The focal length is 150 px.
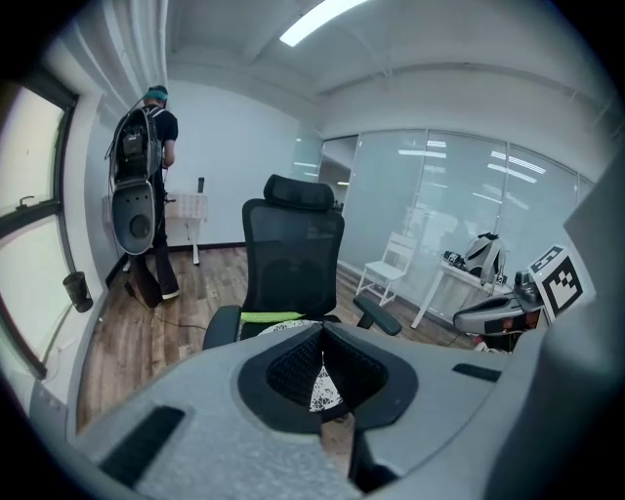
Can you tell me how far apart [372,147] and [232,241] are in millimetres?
2697

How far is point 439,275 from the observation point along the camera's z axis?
1.113 m

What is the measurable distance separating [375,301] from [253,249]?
156.3 cm

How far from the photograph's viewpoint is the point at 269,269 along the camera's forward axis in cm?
63.5

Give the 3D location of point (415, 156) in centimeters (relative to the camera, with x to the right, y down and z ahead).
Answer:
(132.1, -125.0, 156.0)

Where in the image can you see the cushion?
[279,328]

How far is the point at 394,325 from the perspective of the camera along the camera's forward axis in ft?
1.499

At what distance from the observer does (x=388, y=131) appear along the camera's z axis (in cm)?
175.1

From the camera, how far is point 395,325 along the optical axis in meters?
0.459

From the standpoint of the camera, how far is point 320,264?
0.734m

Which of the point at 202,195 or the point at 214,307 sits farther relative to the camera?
the point at 202,195

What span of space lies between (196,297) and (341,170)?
2891 millimetres

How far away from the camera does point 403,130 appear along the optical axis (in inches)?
62.41

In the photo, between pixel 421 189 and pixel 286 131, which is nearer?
pixel 421 189

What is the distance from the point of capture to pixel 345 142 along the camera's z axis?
2.407 metres

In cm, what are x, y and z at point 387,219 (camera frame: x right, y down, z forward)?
(99.7, -43.8, 194.9)

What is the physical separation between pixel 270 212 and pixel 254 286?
33.8 cm
